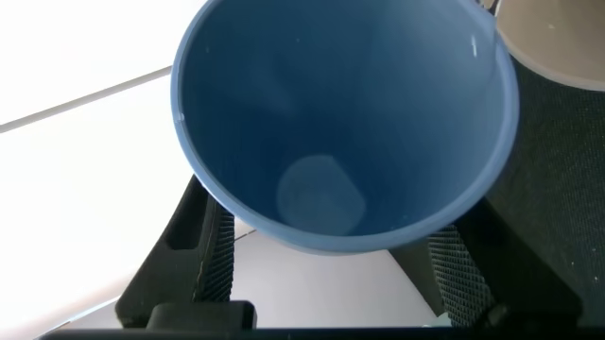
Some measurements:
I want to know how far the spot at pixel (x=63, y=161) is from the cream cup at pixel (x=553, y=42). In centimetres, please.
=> 60.1
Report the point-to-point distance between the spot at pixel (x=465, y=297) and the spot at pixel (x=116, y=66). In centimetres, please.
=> 50.8
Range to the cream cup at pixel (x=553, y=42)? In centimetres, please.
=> 10.4
